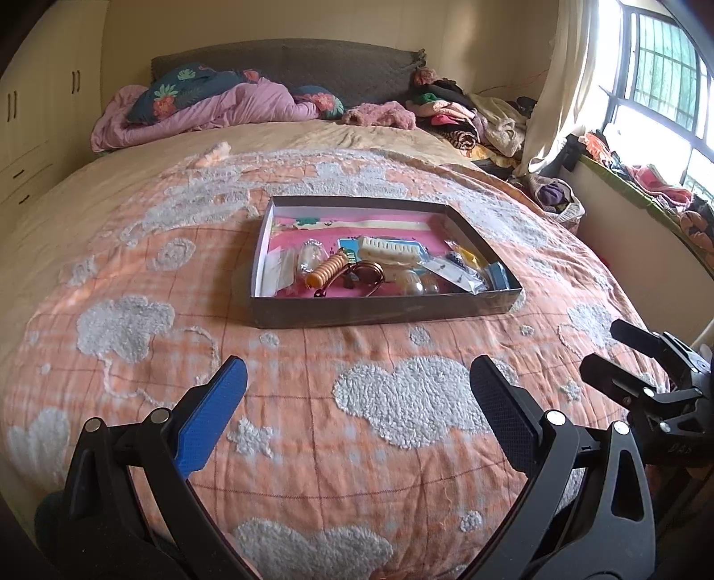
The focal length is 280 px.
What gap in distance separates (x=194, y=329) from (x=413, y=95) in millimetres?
2197

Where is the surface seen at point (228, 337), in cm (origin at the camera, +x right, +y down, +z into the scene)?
(-12.0, 4.9, 23.6)

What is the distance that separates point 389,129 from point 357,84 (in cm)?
74.7

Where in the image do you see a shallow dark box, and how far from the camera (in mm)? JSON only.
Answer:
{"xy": [379, 309], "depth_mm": 262}

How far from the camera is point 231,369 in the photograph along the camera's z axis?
3.72 inches

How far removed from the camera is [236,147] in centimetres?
81.2

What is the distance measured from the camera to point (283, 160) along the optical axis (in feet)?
2.181

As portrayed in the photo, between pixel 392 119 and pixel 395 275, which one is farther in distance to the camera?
pixel 392 119

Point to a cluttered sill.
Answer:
(646, 178)

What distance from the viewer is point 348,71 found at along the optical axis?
1.578m

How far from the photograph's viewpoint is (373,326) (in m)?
0.273

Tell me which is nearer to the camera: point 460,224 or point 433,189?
point 460,224

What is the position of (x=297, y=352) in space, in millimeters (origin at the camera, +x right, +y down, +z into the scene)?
(-53, 61, 240)

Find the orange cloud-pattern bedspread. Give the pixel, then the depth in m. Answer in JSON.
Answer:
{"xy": [312, 402], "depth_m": 0.206}

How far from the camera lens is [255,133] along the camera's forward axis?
1.006 meters

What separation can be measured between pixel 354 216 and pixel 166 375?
35.3 centimetres

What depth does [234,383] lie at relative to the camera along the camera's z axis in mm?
96

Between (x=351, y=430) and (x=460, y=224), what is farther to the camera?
(x=460, y=224)

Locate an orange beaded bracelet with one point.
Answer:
(327, 267)

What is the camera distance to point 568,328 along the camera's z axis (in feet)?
0.974

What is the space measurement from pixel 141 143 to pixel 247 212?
1.284 meters
